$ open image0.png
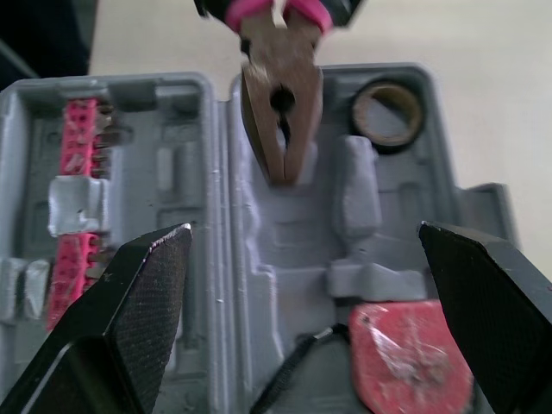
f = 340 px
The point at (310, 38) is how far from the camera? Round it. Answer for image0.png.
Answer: approximately 11 centimeters
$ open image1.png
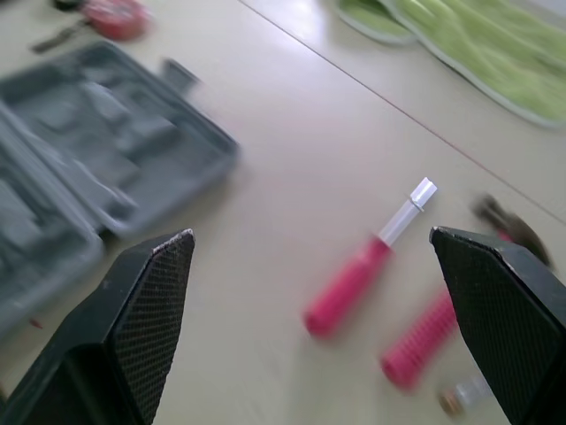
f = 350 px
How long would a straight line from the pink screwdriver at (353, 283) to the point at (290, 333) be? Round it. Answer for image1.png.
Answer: approximately 5 centimeters
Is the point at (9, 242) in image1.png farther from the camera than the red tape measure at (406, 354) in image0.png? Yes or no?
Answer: yes
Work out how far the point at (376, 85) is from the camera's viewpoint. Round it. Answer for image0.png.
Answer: approximately 20 centimeters
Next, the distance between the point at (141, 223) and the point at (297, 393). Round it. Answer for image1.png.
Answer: approximately 15 centimeters
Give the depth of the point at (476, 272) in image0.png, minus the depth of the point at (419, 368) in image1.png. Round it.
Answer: -15 centimeters
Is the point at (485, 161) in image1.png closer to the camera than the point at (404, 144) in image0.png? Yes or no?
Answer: no
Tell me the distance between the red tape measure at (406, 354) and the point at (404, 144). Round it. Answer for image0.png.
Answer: approximately 11 centimeters
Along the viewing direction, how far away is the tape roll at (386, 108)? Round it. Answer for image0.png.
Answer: approximately 20 centimeters
